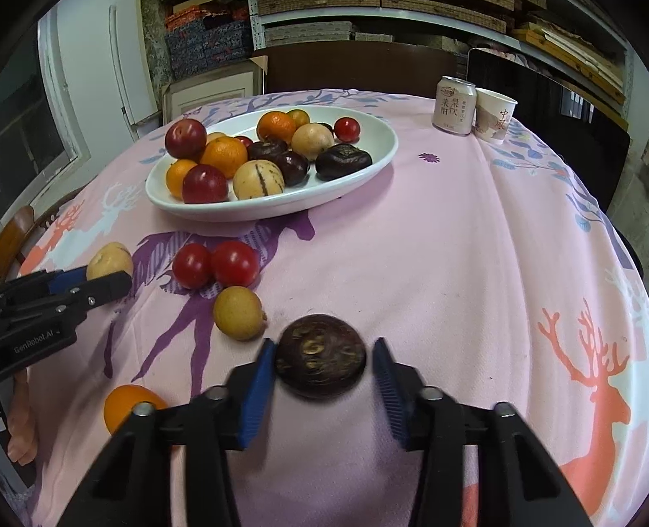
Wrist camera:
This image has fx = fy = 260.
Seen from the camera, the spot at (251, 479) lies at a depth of 8.3 cm.
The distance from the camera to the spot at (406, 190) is 21.6 cm.
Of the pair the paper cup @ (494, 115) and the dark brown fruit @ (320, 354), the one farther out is the paper cup.
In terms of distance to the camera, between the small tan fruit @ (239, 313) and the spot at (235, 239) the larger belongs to the spot at (235, 239).
